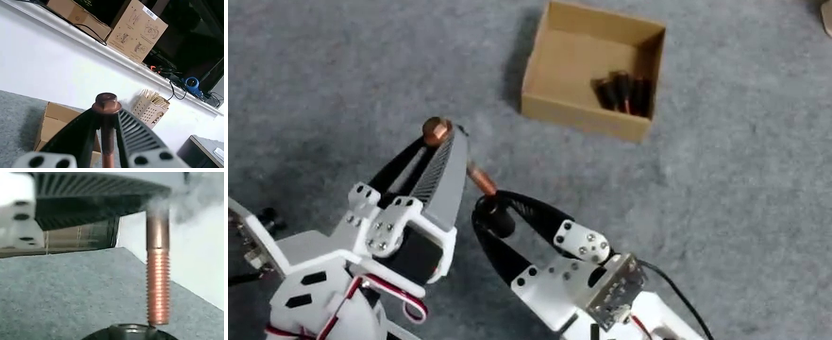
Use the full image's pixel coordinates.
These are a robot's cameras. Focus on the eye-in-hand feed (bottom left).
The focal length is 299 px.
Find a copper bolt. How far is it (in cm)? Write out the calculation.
Pixel: (158, 280)
Edges: (157, 211), (159, 325)
Span in the image = sqrt((159 - 157)^2 + (325 - 211)^2) = 114 px
True span: about 4.8 cm
Distance = focal length * true span / span in the image = 299 * 4.8 / 114 = 12.6 cm
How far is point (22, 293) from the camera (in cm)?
51.2
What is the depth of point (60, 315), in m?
0.472
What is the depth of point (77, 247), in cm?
80.0
